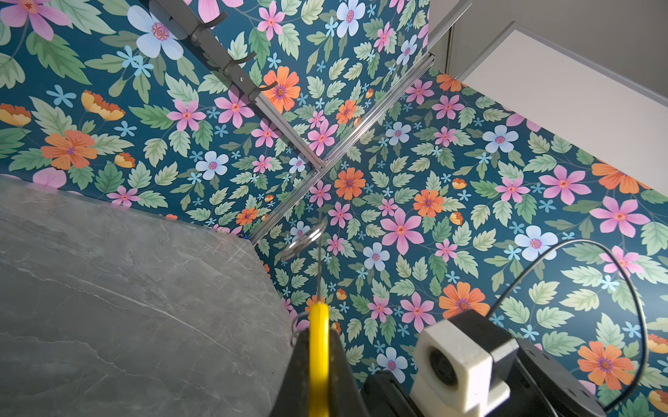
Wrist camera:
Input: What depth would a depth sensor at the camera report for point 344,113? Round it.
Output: 82 centimeters.
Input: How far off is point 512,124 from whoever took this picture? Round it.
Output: 71 centimeters.
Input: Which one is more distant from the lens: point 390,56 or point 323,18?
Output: Point 390,56.
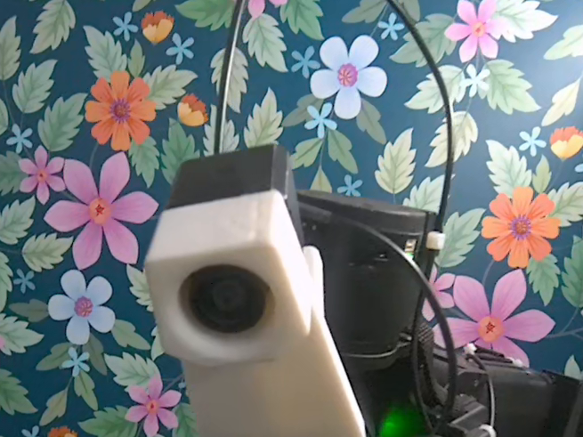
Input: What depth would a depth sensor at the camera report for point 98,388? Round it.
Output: 74 centimeters.
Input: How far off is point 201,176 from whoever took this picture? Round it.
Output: 16 centimeters.
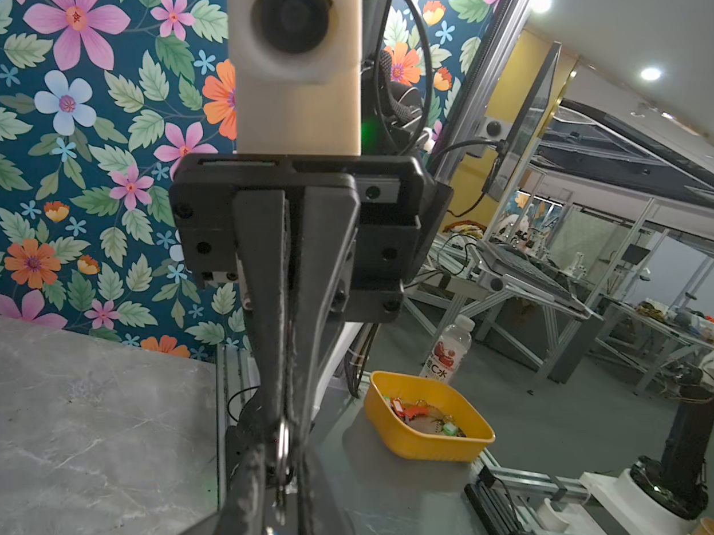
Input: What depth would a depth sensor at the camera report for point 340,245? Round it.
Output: 14 centimeters.
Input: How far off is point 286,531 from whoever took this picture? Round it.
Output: 7 centimeters.
